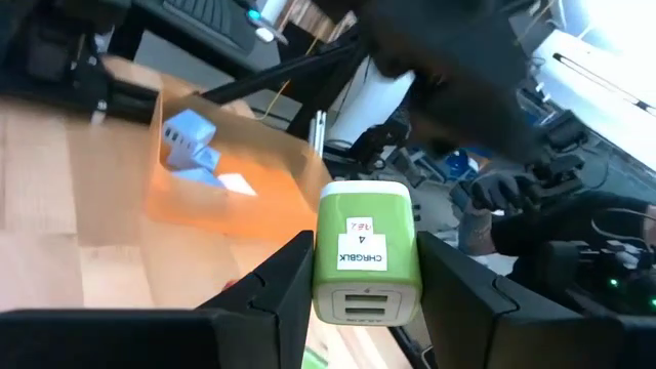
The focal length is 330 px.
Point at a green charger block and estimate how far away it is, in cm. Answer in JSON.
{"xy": [367, 276], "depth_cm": 9.1}
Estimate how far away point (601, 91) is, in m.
3.907
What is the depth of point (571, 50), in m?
4.175
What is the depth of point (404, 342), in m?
0.435
